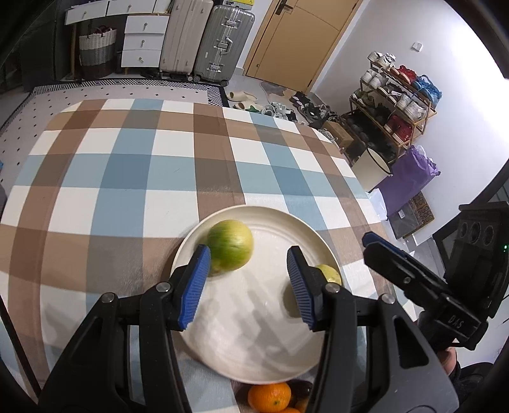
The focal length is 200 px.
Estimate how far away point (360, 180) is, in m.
1.18
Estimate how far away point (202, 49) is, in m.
1.19
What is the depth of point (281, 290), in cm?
20.1
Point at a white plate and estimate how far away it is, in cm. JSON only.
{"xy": [248, 331], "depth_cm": 16.2}
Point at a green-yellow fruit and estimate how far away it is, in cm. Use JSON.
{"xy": [230, 243], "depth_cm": 16.7}
